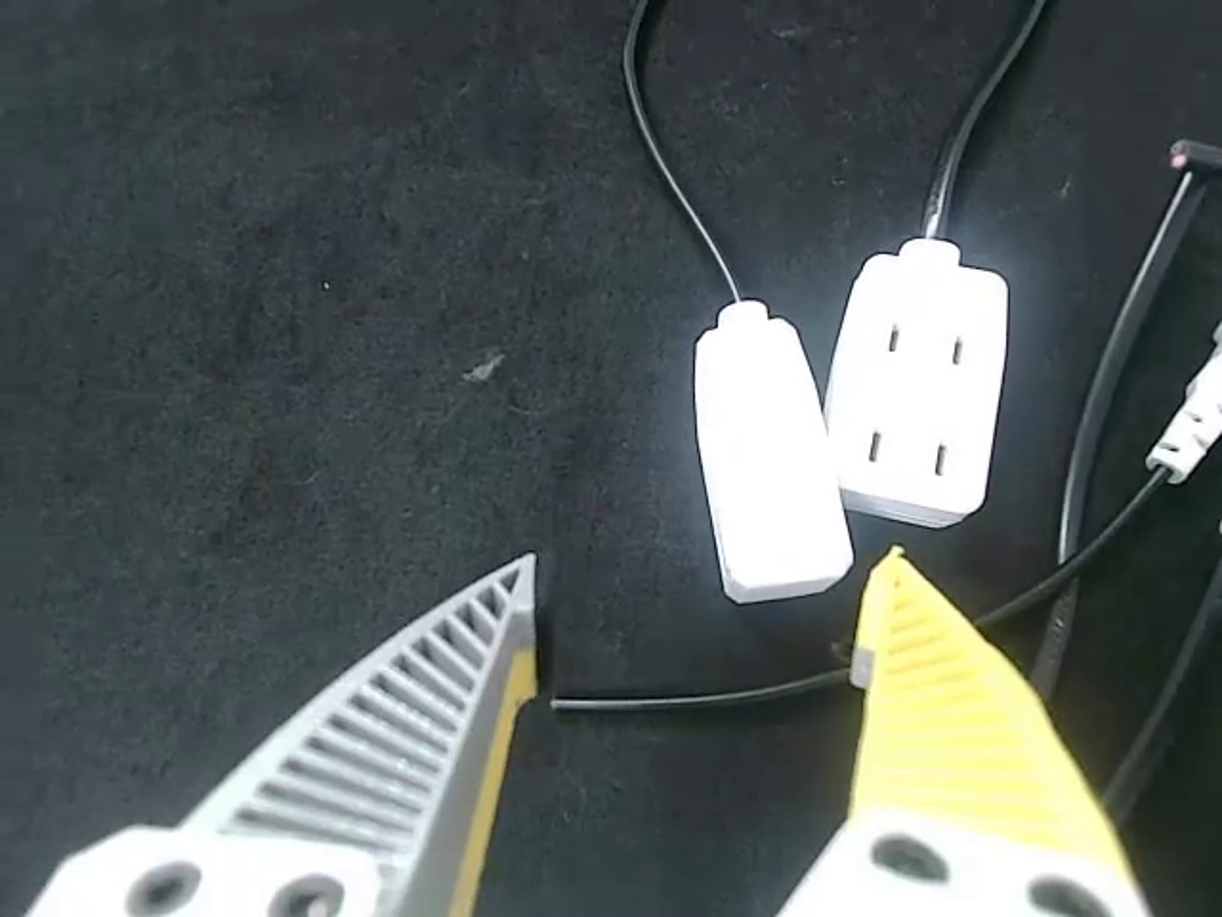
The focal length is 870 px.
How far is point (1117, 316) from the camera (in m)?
0.176
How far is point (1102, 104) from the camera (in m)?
0.187
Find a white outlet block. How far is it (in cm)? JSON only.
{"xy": [919, 363], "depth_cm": 15.7}
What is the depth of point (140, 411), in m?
0.185
